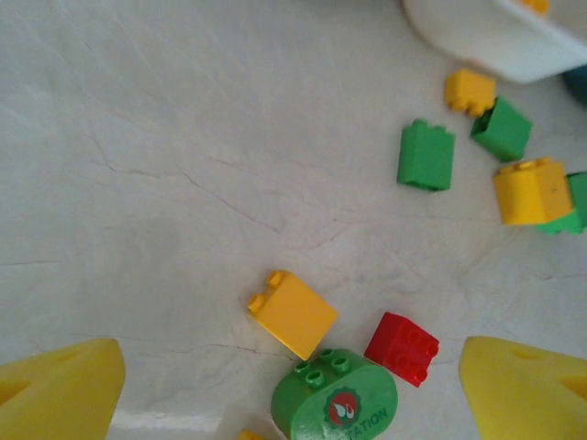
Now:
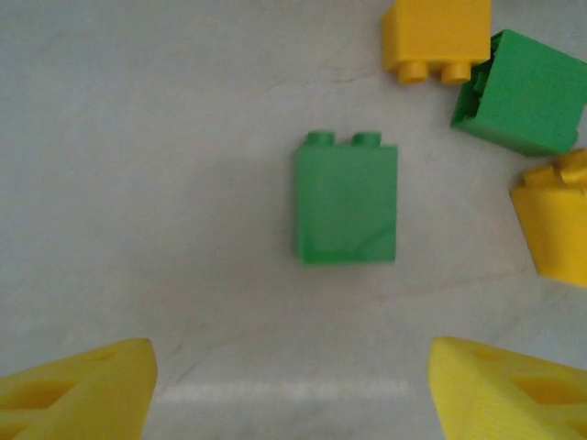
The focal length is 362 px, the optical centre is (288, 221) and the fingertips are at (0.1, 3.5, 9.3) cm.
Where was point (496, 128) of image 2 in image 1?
[492, 139]
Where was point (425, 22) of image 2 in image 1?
[470, 82]
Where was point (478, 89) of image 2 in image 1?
[485, 121]
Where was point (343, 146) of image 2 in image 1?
[430, 128]
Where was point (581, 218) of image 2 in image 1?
[529, 184]
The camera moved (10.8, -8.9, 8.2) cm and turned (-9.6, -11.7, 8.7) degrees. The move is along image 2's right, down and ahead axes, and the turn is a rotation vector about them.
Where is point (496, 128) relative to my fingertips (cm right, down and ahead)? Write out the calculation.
Same point in image 1: (492, 139)
Lens distortion: small
With the camera's turn undone = (492, 139) rotated by (9.6, 11.7, -8.7) degrees = (599, 9)
Shift in y = 9 - 128 = -119 px
Pixels from centre = 9 - 221 = -212 px
Depth = (focal length * move down - pixels from centre * move ahead) / shift = (362 * (-8.9) - (-212) * 8.2) / (-119) = (-3221.8 - (-1738.4)) / (-119) = -1483.4 / (-119) = 12.5 cm
Right of the camera = (x - centre x) * depth / focal length = (496 - 288) * 12.5 / 362 = 7.2 cm
Down from the camera = (y - centre y) * depth / focal length = (128 - 221) * 12.5 / 362 = -3.2 cm
From the fingertips = (right, down, depth) - fingertips = (7.2, -3.2, 12.5) - (0.1, 3.5, 9.3) = (7.1, -6.7, 3.2) cm
If I closed now, would that point be between the fingertips? no
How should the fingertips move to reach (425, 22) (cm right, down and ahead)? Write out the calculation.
Same point in image 1: (470, 82)
Lens distortion: small
With the camera's turn undone = (470, 82) rotated by (9.6, 11.7, -8.7) degrees = (564, -60)
Shift in x = 564 - 425 = 139 px
Pixels from centre = 564 - 288 = 276 px
Depth = (focal length * move right - pixels from centre * move ahead) / shift = (362 * 10.8 - 276 * 8.2) / 139 = (3909.6 - 2263.2) / 139 = 1646.4 / 139 = 11.8 cm
Right of the camera = (x - centre x) * depth / focal length = (425 - 288) * 11.8 / 362 = 4.5 cm
Down from the camera = (y - centre y) * depth / focal length = (22 - 221) * 11.8 / 362 = -6.5 cm
From the fingertips = (right, down, depth) - fingertips = (4.5, -6.5, 11.8) - (0.1, 3.5, 9.3) = (4.4, -10.0, 2.5) cm
If I closed now, would that point be between the fingertips? no
